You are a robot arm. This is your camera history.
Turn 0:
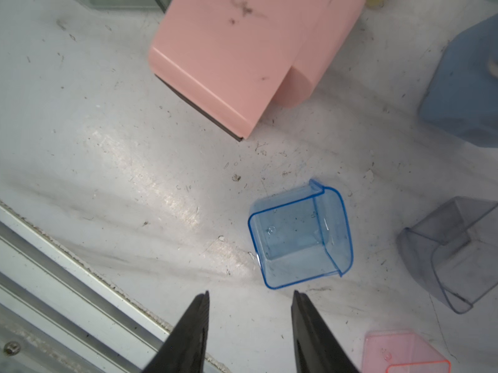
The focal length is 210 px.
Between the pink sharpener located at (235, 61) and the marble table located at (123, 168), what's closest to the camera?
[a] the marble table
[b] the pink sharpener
b
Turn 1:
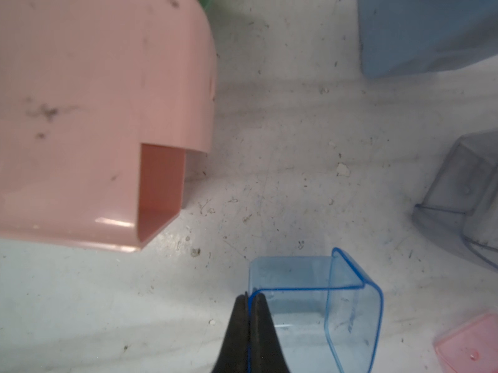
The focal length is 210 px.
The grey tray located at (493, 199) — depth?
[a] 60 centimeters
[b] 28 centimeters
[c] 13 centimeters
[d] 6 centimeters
c
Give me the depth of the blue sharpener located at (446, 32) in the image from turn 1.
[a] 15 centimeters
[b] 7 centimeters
b
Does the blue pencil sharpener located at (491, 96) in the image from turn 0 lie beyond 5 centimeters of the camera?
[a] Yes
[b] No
a
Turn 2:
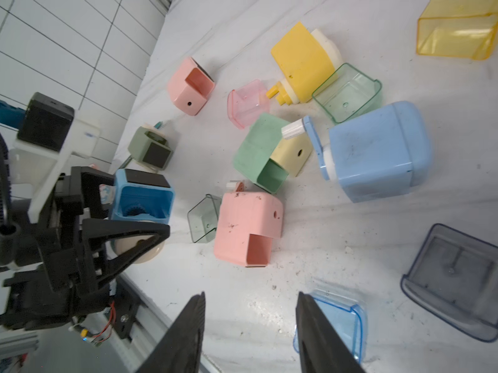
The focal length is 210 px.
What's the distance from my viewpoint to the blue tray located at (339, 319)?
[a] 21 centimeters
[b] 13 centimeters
a
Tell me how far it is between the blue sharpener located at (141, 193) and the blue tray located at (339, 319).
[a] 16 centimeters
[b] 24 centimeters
b
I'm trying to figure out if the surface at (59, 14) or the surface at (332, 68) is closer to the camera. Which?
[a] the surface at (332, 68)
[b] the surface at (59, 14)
a
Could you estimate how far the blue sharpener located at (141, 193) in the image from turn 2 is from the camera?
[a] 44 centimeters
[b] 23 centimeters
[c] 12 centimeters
b
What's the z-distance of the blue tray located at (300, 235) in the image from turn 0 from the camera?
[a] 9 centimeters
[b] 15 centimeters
b
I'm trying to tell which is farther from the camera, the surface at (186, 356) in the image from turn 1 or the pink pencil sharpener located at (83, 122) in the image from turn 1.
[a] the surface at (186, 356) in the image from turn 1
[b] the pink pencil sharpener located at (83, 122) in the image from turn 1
a
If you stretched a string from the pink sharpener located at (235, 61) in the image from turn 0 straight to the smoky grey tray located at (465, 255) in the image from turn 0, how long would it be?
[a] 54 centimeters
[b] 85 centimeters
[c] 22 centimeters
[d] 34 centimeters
c
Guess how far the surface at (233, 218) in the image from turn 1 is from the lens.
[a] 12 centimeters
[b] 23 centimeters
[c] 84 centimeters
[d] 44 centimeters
a
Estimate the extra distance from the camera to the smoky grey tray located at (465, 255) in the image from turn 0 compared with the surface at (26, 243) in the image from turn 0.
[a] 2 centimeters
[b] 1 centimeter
a
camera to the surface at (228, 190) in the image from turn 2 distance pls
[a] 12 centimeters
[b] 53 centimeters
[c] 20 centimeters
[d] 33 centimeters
d
